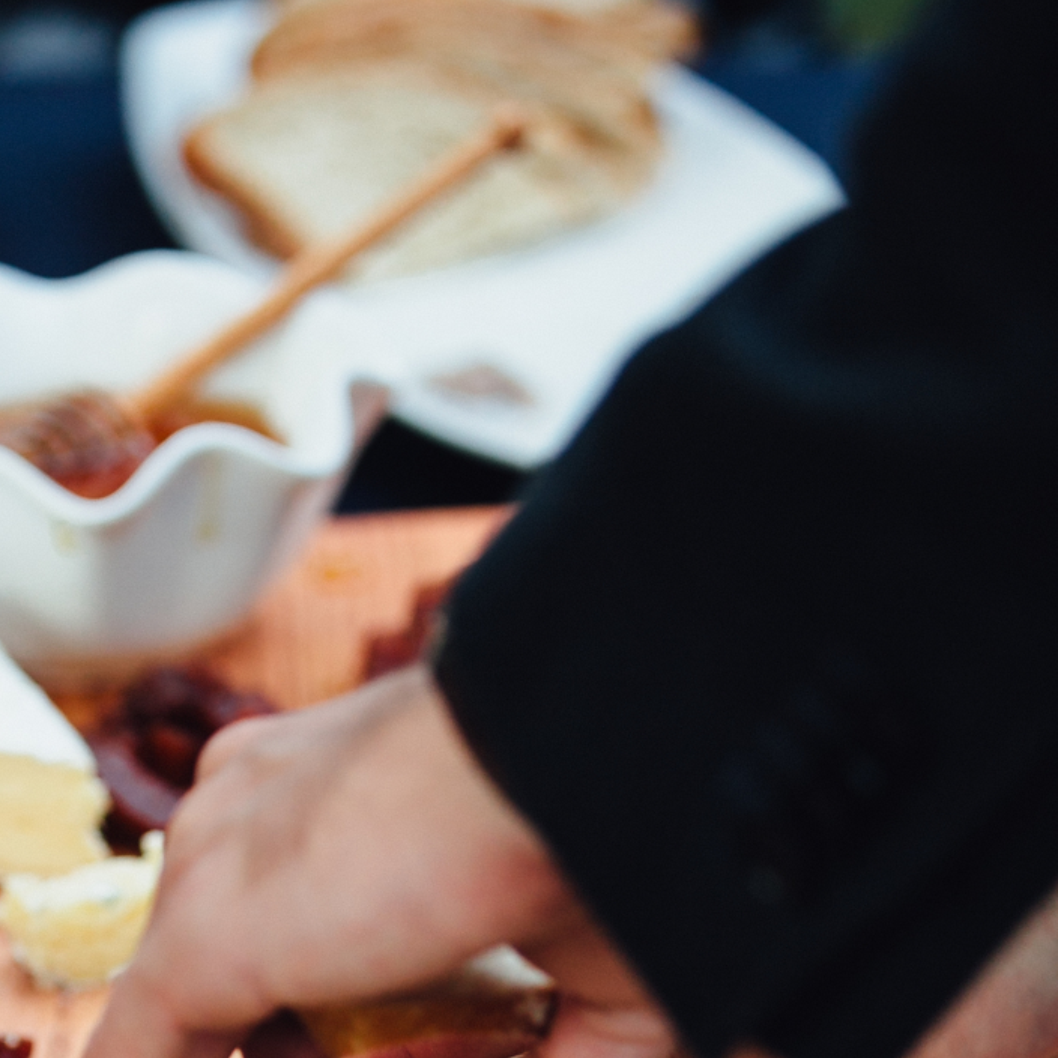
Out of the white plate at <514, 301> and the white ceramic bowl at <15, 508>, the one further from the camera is the white plate.
